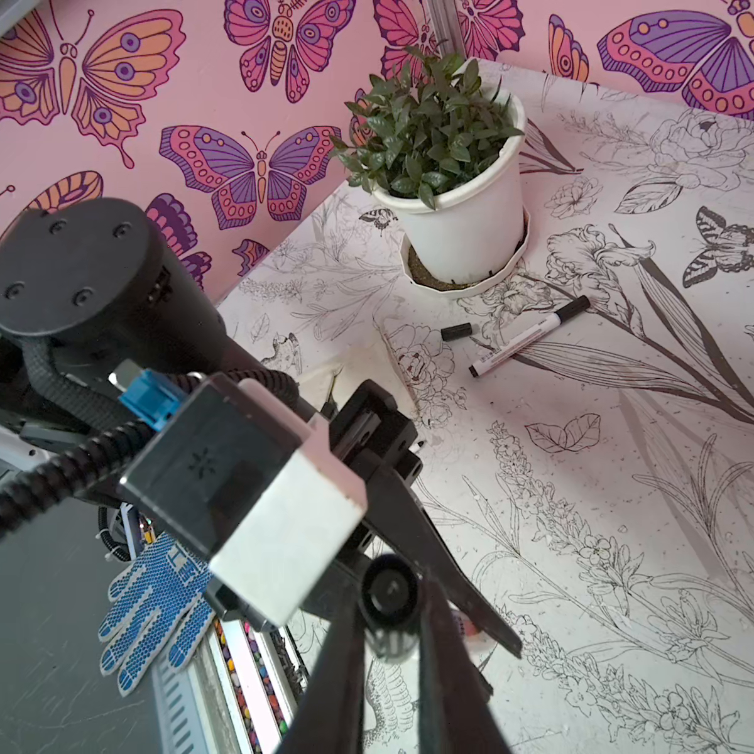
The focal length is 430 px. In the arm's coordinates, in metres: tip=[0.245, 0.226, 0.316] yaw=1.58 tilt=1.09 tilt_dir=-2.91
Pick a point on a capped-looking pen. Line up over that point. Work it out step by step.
Capped-looking pen: at (525, 340)
Spot straight below the gripper: (538, 647)
Error right in the image ≈ 0.038 m, after correcting for the viewing angle (in raw pixels, the point is left of the landing spot)
Error up in the image ≈ 0.254 m
Image right, in the arm's axes = (cos(yaw), sin(yaw)) = (cos(1.58), sin(1.58)) = (-0.009, 1.000)
Image up, in the arm's axes = (-sin(yaw), cos(yaw)) = (-1.000, -0.009)
Move = error right × image right + error up × image up = 0.038 × (-0.009, 1.000) + 0.254 × (-1.000, -0.009) = (-0.254, 0.036) m
Target = tip + move = (0.245, 0.226) + (-0.254, 0.036) = (-0.009, 0.262) m
Length of the move = √((-0.254)² + 0.036²) = 0.257 m
Lined up to begin with (within 0.02 m)? 0.257 ≥ 0.02, so no
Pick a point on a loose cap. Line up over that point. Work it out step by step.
Loose cap: at (456, 331)
Spot straight below the gripper: (538, 647)
Error right in the image ≈ -0.033 m
Error up in the image ≈ 0.286 m
Image right, in the arm's axes = (cos(yaw), sin(yaw)) = (cos(1.58), sin(1.58)) = (-0.009, 1.000)
Image up, in the arm's axes = (-sin(yaw), cos(yaw)) = (-1.000, -0.009)
Move = error right × image right + error up × image up = -0.033 × (-0.009, 1.000) + 0.286 × (-1.000, -0.009) = (-0.286, -0.036) m
Target = tip + move = (0.245, 0.226) + (-0.286, -0.036) = (-0.041, 0.190) m
Length of the move = √((-0.286)² + (-0.036)²) = 0.288 m
Lined up to begin with (within 0.02 m)? 0.288 ≥ 0.02, so no
